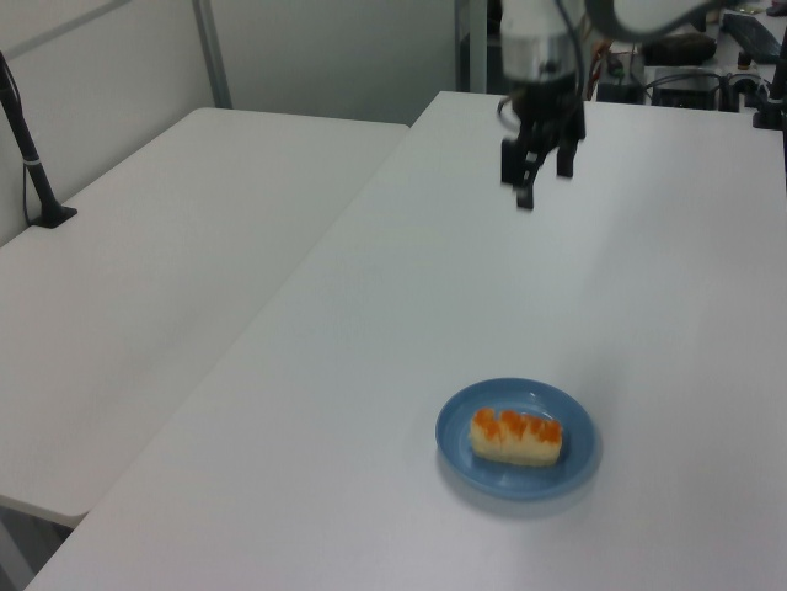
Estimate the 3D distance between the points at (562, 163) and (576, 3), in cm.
22.8
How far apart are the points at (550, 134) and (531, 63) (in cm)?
9.8
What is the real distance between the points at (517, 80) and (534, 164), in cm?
10.0
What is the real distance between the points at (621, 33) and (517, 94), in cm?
16.3
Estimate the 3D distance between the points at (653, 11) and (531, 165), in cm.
24.2
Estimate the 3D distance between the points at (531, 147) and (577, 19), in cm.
14.9
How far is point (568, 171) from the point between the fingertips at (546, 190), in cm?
4.4
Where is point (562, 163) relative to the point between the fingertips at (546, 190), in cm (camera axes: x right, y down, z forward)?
2.4, -3.7, 1.4
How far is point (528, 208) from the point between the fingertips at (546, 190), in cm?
5.0
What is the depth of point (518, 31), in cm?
81.1
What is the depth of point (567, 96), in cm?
85.3
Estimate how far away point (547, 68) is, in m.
0.818
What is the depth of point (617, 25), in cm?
70.7
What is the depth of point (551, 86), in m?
0.838
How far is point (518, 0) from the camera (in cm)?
78.6
